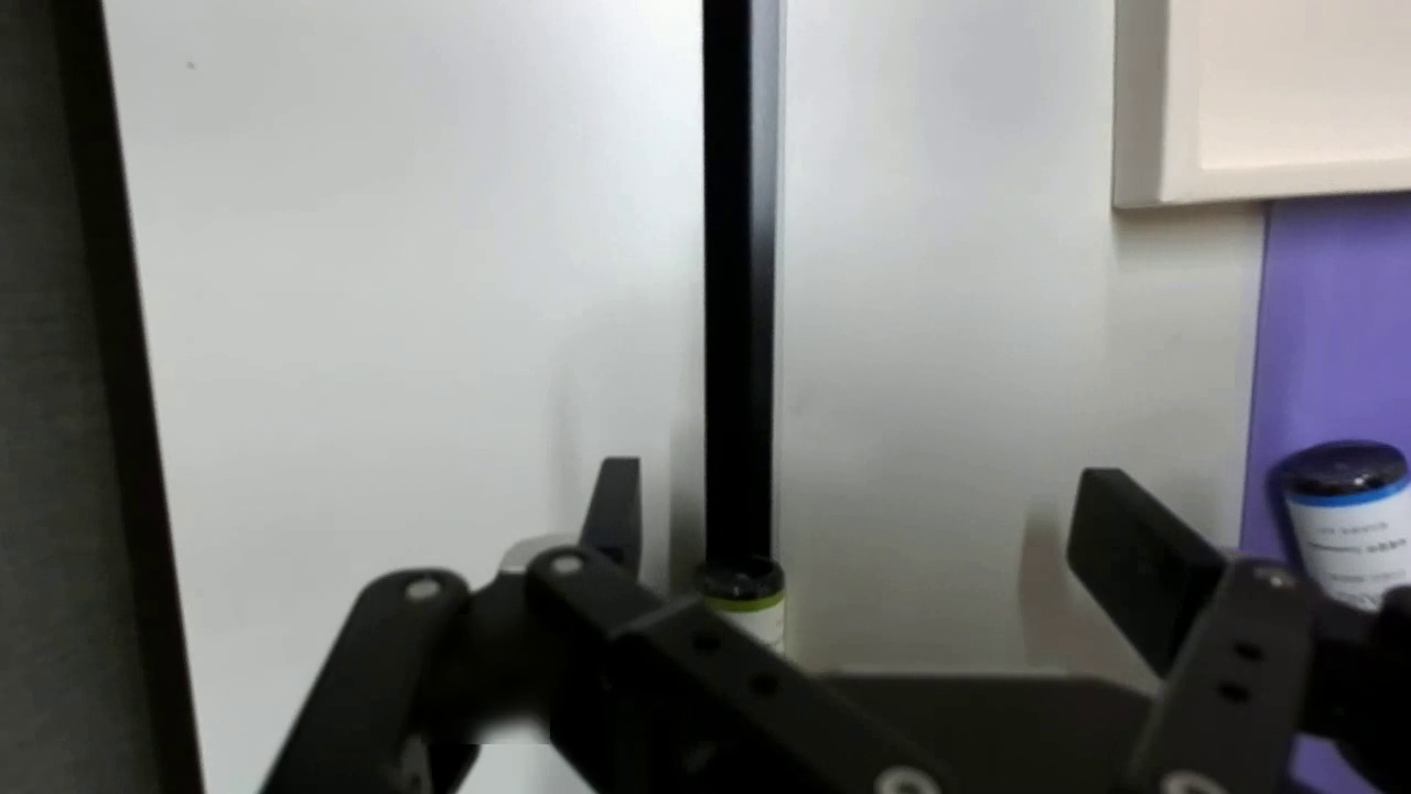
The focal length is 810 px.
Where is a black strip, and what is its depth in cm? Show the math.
Position in the image: (746, 475)
Edge pixels: (704, 281), (774, 281)
Size in pixels = 774 - 704 = 70 px
Physical size ≈ 1.8 cm
Depth = focal length · physical size / size in pixels = 810 · 1.8 / 70 = 20.8 cm
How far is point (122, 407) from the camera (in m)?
0.240
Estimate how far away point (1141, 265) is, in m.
0.197
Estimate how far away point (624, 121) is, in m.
0.206
